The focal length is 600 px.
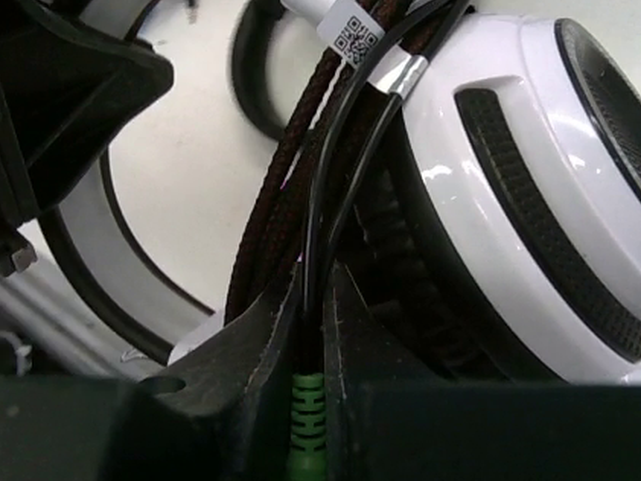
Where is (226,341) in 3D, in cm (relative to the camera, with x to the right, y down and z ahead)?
(-1.5, 1.6, 9.4)

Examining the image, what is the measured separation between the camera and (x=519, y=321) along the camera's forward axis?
117mm

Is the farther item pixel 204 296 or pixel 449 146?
pixel 204 296

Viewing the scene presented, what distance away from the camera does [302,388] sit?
10.2cm

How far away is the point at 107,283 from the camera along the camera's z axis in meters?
0.218

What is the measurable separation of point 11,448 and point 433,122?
0.345 ft

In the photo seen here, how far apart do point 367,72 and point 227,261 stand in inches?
12.30

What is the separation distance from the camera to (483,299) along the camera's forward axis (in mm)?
119

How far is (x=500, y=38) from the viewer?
12.4cm

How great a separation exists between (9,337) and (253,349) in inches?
17.97

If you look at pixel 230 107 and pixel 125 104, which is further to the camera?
pixel 230 107

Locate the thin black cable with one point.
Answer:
(317, 192)

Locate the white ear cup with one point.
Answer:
(554,189)

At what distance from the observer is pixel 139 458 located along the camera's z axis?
43 mm

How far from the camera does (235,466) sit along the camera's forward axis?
2.58 inches

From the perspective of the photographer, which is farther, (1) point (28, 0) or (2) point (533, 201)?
(1) point (28, 0)

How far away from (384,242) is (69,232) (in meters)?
0.130

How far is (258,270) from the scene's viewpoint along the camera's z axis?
139 millimetres

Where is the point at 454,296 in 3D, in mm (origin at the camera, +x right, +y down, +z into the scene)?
(28, 11, 123)
